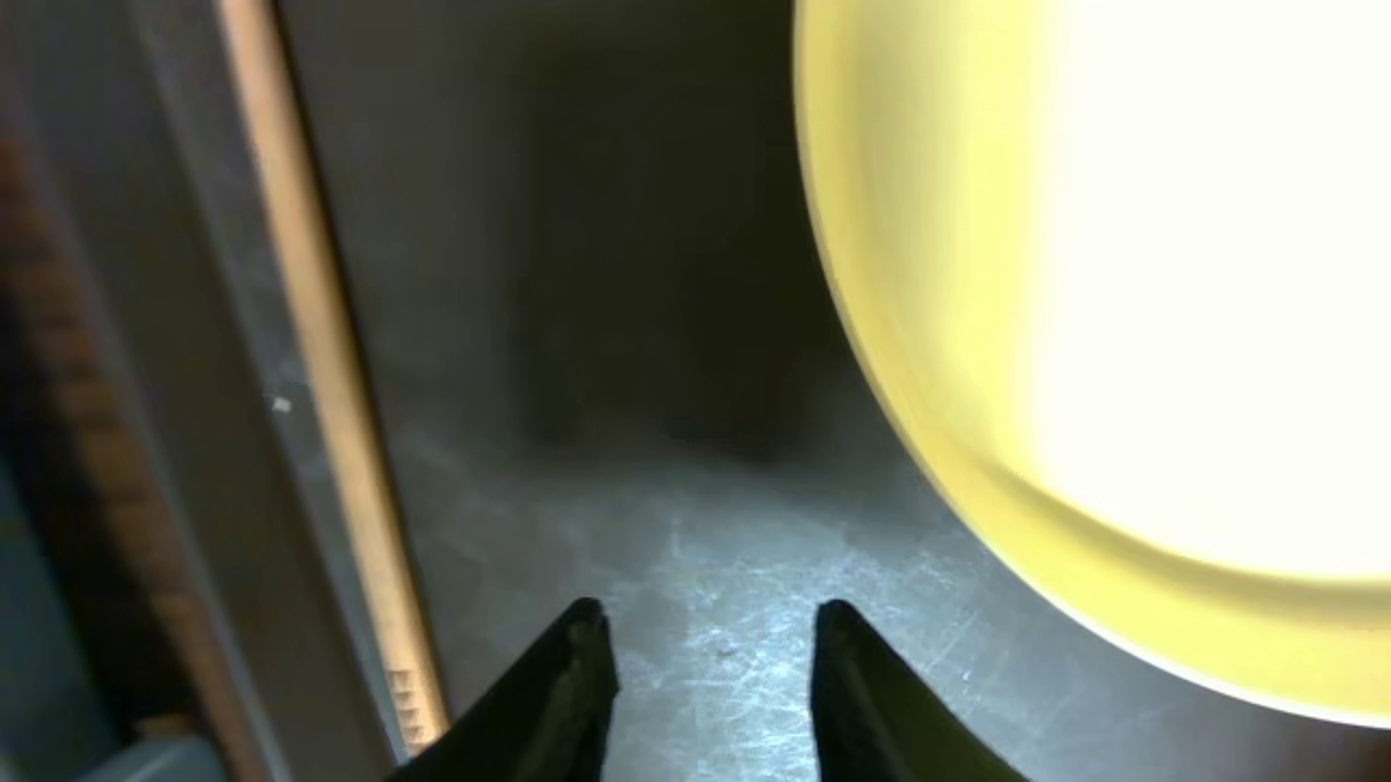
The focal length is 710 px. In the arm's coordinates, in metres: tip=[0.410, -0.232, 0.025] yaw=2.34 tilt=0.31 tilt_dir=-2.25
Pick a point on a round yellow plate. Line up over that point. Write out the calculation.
Round yellow plate: pixel (1272, 637)
Spot straight below the gripper: (701, 562)
Offset right in the picture ≈ 0.088 m
Offset up in the picture ≈ -0.004 m
Picture right, in the arm's axes = (cos(yaw), sin(yaw)) = (cos(2.34), sin(2.34)) = (-0.696, 0.718)
Picture up, in the arm's axes = (-sin(yaw), cos(yaw)) = (-0.718, -0.696)
Move = offset right × picture right + offset up × picture up = 0.088 × (-0.696, 0.718) + (-0.004) × (-0.718, -0.696) = (-0.058, 0.066) m
New position = tip + move = (0.410, -0.232) + (-0.058, 0.066) = (0.352, -0.166) m
Distance to move = √((-0.058)² + 0.066²) = 0.088 m
Lined up already (within 0.02 m)? 0.088 ≥ 0.02, so no
